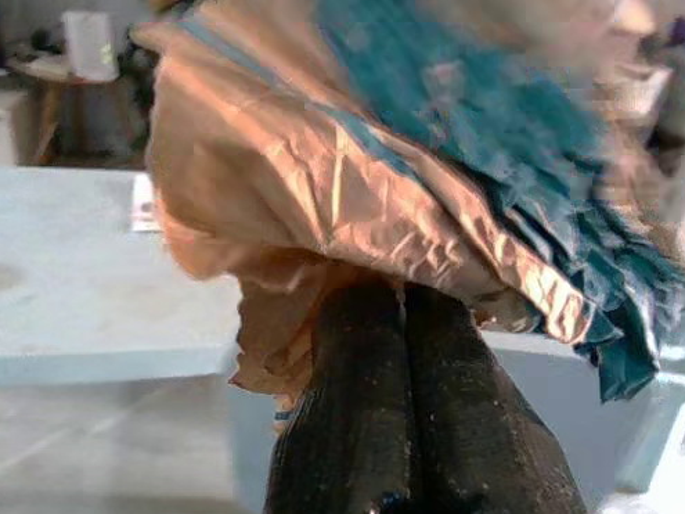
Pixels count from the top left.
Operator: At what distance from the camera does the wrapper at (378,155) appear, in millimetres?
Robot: 85 millimetres.
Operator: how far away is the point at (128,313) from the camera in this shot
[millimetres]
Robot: 689 millimetres.
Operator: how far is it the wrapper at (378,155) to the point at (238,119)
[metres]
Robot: 0.021 metres.
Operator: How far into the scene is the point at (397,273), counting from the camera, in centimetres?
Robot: 8.3 centimetres.
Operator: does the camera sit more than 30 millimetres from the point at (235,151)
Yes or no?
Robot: Yes.
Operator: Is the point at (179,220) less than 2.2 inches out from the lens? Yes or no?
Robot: No.
